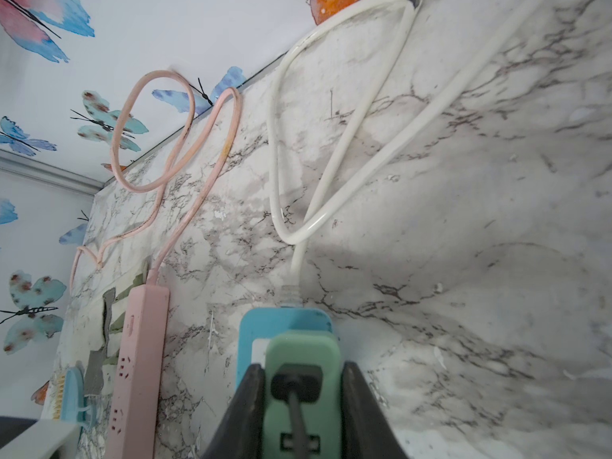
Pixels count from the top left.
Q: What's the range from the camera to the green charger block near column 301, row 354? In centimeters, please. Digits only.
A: 8.1
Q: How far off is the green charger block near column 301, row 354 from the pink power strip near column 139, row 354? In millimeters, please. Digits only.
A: 244
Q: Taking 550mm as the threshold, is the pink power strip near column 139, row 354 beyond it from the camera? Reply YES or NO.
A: NO.
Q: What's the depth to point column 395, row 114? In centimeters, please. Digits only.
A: 16.9
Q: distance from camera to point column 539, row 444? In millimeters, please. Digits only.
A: 103
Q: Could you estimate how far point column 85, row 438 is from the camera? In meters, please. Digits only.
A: 0.342
